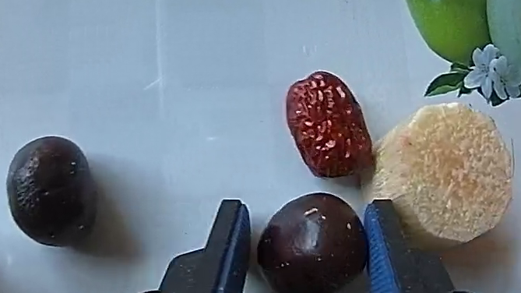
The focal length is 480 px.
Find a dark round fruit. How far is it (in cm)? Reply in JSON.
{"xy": [313, 245], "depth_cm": 11.1}
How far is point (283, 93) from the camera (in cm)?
14.0
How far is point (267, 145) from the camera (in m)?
0.135
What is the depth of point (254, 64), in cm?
13.9
